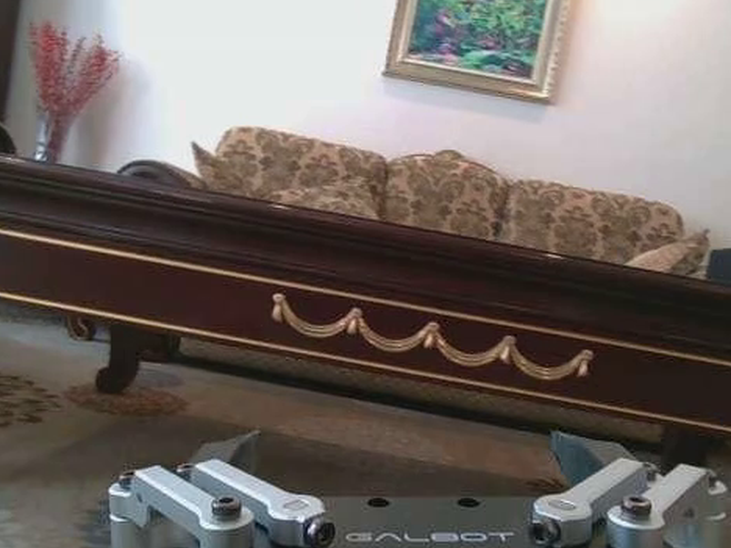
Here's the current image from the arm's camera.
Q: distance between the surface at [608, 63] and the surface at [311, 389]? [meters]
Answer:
roughly 2.077 m
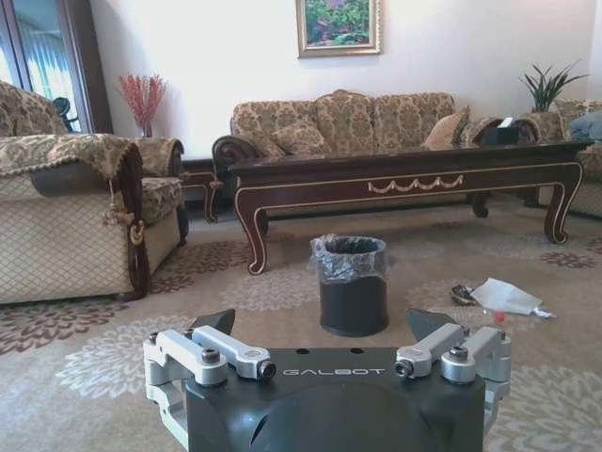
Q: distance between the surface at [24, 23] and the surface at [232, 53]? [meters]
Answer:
roughly 1.617 m
